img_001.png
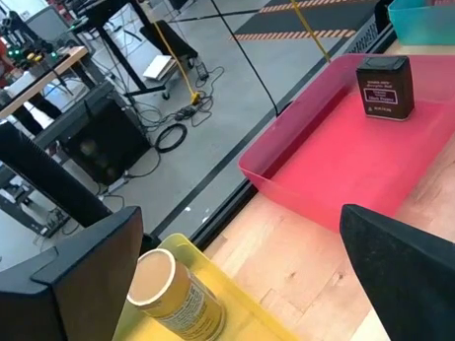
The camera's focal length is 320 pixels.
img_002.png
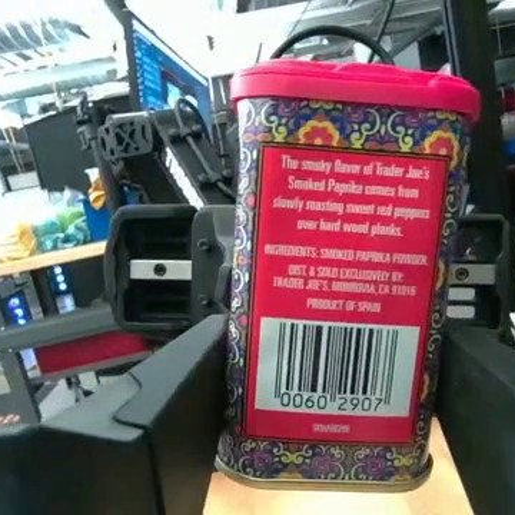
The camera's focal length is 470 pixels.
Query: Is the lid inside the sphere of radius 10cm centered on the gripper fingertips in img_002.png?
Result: yes
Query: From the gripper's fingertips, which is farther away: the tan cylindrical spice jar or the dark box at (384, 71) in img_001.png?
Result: the dark box
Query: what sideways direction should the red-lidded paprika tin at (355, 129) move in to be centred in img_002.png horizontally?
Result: left
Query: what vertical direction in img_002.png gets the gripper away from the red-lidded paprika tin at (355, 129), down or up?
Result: down
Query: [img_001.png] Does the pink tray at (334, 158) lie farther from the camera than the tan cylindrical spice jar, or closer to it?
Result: farther
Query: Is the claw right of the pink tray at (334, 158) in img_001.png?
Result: no
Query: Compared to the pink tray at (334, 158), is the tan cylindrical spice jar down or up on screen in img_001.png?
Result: down
